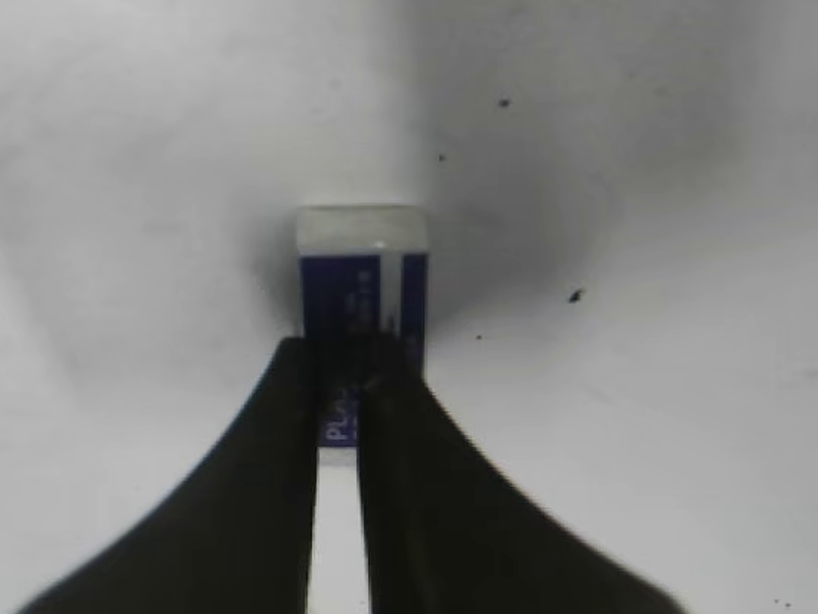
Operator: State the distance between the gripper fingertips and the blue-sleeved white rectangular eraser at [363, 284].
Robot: 0.9 inches
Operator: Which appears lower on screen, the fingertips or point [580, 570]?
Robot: point [580, 570]
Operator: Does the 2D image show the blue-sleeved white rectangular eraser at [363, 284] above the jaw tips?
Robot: yes
